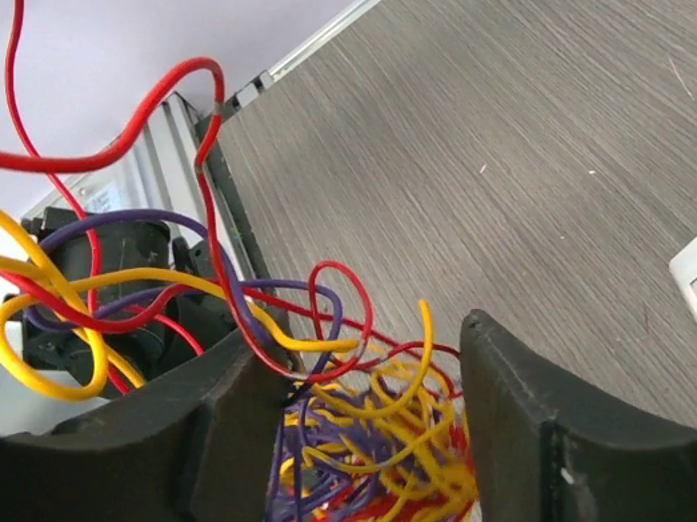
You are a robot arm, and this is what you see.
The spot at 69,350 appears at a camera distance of 29.6 centimetres.
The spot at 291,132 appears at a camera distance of 48.9 centimetres.
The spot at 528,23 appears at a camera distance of 41.0 centimetres.
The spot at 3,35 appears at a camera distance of 50.9 centimetres.
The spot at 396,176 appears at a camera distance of 41.1 centimetres.
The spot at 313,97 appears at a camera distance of 49.4 centimetres.
